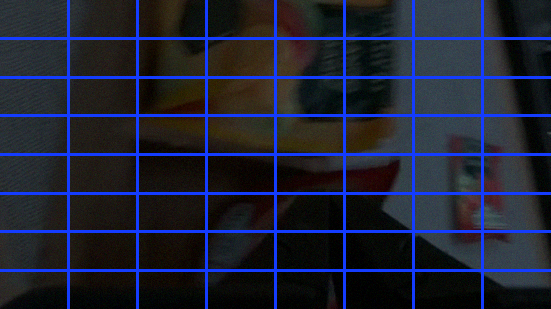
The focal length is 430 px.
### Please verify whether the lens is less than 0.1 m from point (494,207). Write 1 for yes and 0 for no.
0

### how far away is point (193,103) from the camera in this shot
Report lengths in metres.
0.131

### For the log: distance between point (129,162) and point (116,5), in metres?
0.057

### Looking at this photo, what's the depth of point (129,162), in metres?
0.145

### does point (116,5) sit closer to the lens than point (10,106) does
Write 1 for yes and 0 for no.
0

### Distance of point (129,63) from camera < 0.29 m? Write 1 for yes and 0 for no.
1

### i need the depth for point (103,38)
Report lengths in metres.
0.147

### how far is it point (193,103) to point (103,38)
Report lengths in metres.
0.045

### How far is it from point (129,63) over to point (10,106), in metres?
0.037

